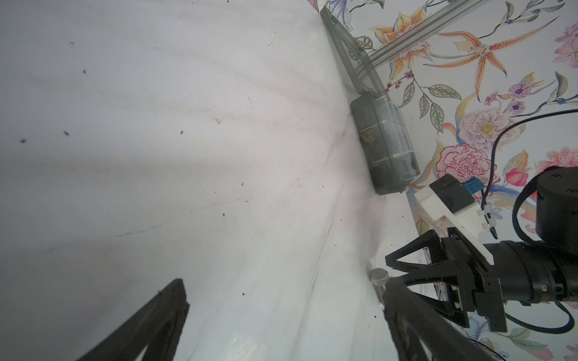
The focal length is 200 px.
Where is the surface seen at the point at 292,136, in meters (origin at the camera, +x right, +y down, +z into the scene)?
(0.007, -0.044, 0.241)

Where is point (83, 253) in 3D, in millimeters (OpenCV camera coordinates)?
(-93, 33, 93)

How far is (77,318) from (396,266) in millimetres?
335

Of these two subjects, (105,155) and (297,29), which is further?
(297,29)

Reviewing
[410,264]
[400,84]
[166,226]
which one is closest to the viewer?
[166,226]

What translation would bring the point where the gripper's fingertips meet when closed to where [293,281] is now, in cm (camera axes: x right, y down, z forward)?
(0.8, 3.9, 9.0)

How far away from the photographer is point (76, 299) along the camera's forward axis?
0.088m

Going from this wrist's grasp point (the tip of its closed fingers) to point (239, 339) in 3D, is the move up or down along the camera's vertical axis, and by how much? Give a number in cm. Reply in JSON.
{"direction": "down", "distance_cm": 5.2}

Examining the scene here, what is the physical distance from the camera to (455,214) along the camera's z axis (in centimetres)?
22.5

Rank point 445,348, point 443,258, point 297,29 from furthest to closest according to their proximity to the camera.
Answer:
point 297,29 → point 443,258 → point 445,348

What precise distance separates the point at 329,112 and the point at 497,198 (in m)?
0.569

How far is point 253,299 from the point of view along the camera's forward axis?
5.93 inches

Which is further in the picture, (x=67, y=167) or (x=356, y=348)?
(x=356, y=348)

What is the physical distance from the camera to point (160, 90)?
0.137 meters

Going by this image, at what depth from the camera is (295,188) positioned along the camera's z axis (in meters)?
0.220

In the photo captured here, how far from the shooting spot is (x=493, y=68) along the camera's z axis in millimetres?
544

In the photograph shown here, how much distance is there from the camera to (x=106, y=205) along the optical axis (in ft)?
0.336

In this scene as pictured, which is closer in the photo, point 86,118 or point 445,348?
point 445,348

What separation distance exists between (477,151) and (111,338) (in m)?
0.792

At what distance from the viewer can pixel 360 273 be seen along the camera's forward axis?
0.283 meters

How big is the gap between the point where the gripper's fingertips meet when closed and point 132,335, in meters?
0.057

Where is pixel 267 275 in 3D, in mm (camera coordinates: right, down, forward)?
(-15, 76, 164)

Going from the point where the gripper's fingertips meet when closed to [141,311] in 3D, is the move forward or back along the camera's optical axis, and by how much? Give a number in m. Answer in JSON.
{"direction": "back", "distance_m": 0.021}

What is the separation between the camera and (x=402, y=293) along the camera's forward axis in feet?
0.269

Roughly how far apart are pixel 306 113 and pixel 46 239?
257mm

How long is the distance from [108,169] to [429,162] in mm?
770

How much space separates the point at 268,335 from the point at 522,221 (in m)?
0.733
